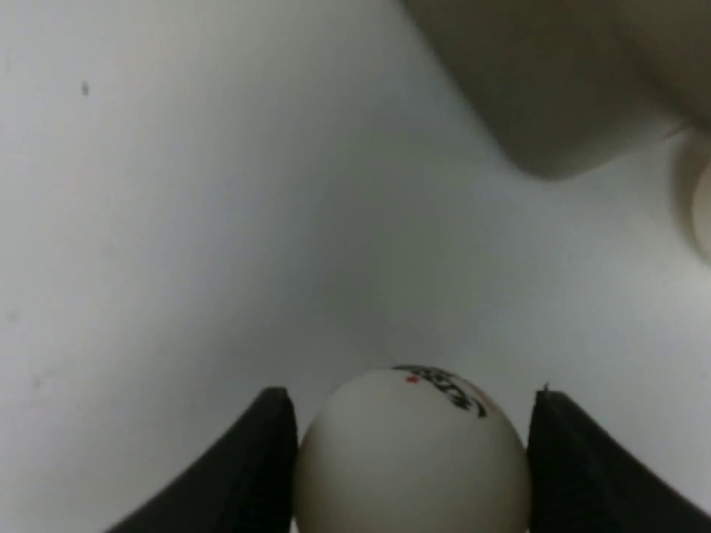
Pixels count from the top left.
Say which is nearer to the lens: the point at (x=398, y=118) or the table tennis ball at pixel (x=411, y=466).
The table tennis ball at pixel (x=411, y=466)

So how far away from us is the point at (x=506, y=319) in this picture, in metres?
0.167 metres

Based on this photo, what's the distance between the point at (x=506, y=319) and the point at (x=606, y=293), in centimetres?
2.9 centimetres

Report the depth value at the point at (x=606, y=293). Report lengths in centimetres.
17.3 centimetres

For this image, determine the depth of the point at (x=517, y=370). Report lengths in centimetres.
16.4 centimetres

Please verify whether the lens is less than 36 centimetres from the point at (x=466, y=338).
Yes

